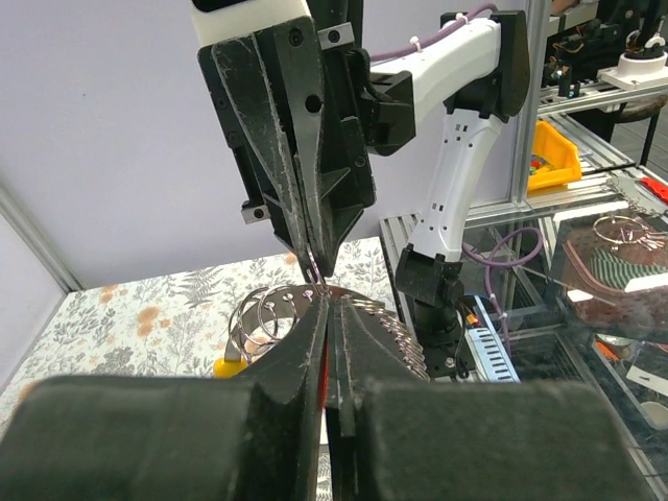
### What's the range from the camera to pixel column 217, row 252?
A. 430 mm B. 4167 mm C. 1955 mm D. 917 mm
D

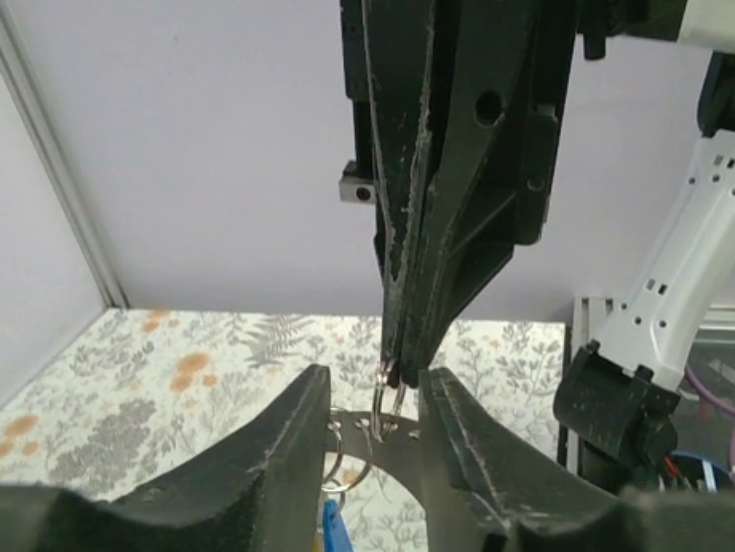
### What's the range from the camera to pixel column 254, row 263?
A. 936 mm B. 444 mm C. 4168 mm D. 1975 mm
A

